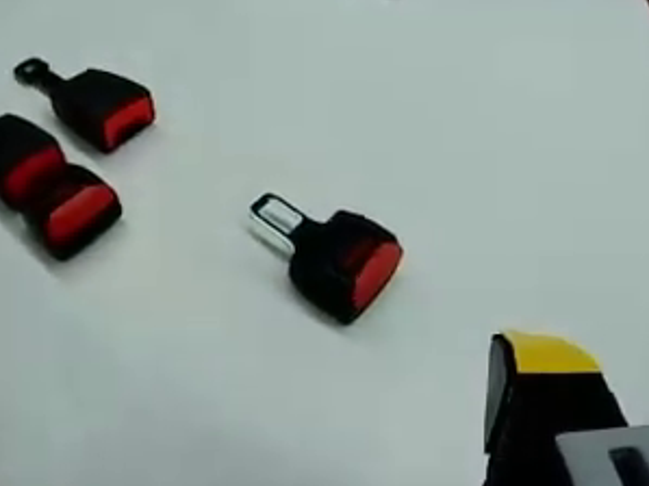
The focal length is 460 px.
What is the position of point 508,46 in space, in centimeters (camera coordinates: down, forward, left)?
(-22.9, 51.8, -24.8)

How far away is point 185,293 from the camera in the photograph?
249 millimetres

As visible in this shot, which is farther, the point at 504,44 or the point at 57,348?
the point at 504,44

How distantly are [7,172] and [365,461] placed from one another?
261 mm

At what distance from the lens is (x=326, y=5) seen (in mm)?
504

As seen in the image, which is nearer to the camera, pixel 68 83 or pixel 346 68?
pixel 68 83

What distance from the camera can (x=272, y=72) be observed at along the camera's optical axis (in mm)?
395

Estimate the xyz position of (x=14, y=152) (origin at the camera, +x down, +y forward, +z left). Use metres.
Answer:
(-0.051, 0.239, 0.194)

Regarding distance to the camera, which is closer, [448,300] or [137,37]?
[448,300]

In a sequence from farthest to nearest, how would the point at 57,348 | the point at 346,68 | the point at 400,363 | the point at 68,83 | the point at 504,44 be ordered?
the point at 504,44 → the point at 346,68 → the point at 68,83 → the point at 400,363 → the point at 57,348

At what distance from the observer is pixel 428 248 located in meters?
0.299

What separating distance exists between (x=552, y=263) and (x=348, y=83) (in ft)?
0.776

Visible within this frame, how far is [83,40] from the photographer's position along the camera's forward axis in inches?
15.20

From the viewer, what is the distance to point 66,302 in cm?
22.8

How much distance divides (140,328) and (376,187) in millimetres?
184

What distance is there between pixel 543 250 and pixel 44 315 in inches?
12.93

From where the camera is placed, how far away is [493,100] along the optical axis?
1.400ft

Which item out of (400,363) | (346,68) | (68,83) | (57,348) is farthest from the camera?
(346,68)

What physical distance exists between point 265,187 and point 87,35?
27.7 cm

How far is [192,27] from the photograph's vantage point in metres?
0.429

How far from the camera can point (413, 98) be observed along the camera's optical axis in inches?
15.87

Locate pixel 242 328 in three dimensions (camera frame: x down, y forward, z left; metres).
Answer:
(0.047, 0.243, 0.042)

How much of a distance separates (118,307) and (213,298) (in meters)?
0.053
